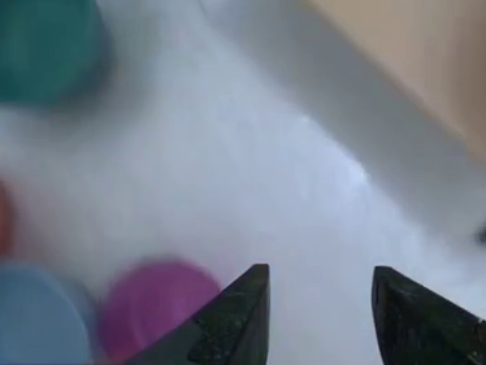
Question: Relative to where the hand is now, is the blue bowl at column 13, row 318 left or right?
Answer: left

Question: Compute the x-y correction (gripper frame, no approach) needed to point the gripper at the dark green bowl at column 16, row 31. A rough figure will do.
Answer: left: 27 cm / up: 8 cm

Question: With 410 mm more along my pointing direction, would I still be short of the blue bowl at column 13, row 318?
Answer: no

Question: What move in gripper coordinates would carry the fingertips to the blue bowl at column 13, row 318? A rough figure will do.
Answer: left: 27 cm / down: 18 cm / forward: 24 cm

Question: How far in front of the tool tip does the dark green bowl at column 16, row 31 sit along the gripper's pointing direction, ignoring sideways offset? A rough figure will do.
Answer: roughly 34 cm

